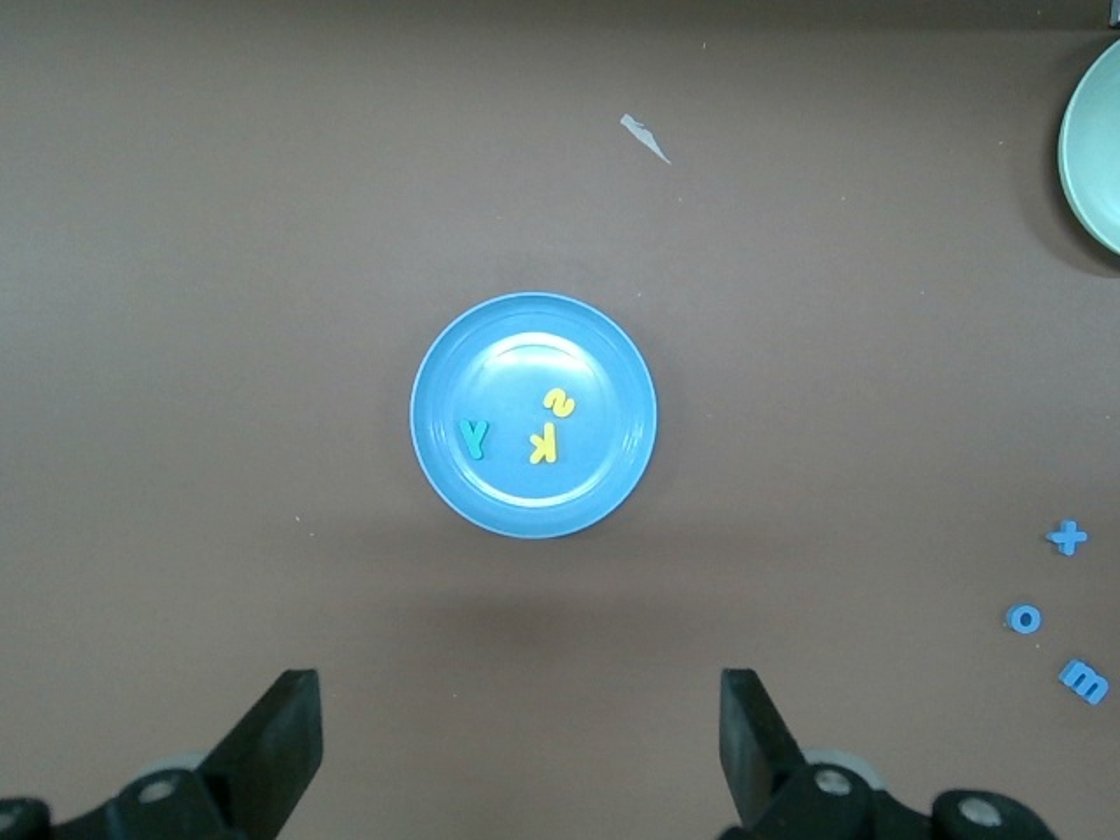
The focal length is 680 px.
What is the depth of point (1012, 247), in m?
0.561
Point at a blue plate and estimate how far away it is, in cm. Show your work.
Pixel: (534, 403)
Endpoints: (533, 293), (533, 538)
Apparent size = 538 - 293 = 245 px
True size ≈ 19.8 cm
Distance from the camera = focal length * true size / apparent size = 680 * 19.8 / 245 = 55.0 cm
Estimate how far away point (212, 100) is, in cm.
55.2
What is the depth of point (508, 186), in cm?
55.7
